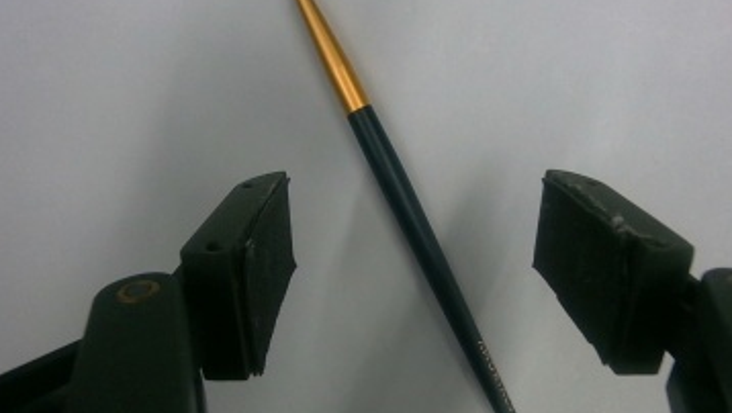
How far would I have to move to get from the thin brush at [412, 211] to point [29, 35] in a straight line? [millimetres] 114 millimetres
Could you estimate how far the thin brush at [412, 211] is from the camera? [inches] 4.8 inches
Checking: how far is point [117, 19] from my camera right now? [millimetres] 124 millimetres
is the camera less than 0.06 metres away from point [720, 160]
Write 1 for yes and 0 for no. 0
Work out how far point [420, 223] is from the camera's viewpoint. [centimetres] 12.2 centimetres
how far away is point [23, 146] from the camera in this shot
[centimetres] 12.5 centimetres
